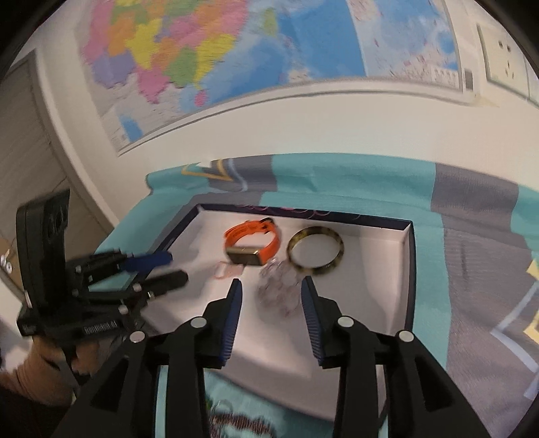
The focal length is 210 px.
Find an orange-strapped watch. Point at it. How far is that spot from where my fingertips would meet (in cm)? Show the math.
Where the fingertips would meet: at (272, 289), depth ≈ 12.9 cm
Orange-strapped watch: at (253, 256), depth ≈ 21.3 cm
Forward = object depth - fingertip depth = 21.3 - 12.9 = 8.4 cm
Right of the fingertips ≈ -1.9 cm
Down from the fingertips ≈ -1.2 cm
Total distance = √(forward² + right² + down²) = √(8.4² + (-1.9)² + (-1.2)²) = 8.7 cm
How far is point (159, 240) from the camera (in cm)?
32.0
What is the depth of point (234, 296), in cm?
10.0
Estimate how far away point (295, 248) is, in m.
0.228
